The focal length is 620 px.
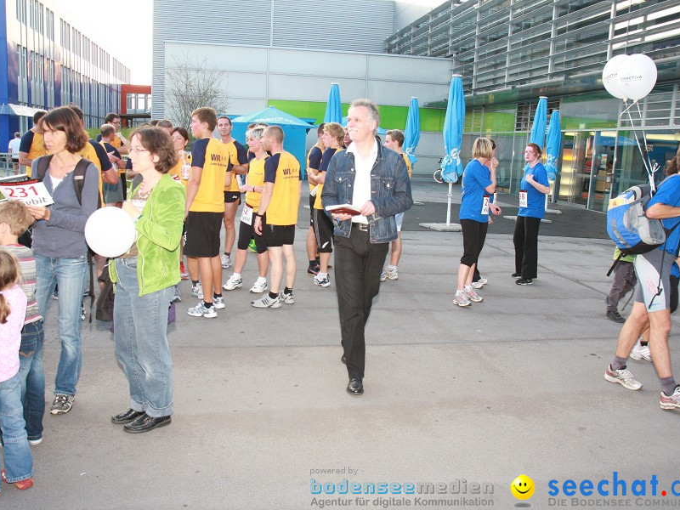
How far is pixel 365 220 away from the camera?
4.48m

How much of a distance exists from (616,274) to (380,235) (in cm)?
382

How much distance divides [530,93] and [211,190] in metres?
18.5

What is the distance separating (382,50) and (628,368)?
3510 cm

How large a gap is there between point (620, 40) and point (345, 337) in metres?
17.4

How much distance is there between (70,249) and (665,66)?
15.7 meters

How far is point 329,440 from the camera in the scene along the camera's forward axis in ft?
12.7

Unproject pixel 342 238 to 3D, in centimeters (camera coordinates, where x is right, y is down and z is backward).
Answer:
(2, -12, -461)

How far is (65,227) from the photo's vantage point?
3724 millimetres

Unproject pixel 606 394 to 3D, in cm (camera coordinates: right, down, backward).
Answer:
(204, 107, -483)

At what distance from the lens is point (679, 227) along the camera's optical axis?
4.72 m

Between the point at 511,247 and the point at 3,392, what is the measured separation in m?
10.1

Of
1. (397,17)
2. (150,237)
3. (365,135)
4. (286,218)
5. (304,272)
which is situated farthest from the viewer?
(397,17)

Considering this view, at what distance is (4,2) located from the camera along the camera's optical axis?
126ft

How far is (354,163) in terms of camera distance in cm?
468

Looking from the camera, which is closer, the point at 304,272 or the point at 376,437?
the point at 376,437

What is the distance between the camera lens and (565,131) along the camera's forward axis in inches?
856

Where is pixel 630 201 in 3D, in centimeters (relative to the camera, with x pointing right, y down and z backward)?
(215, -39, -466)

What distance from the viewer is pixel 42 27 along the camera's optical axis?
161 ft

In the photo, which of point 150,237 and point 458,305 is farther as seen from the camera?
point 458,305

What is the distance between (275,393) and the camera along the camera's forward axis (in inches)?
179

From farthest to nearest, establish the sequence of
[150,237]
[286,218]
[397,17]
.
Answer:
1. [397,17]
2. [286,218]
3. [150,237]
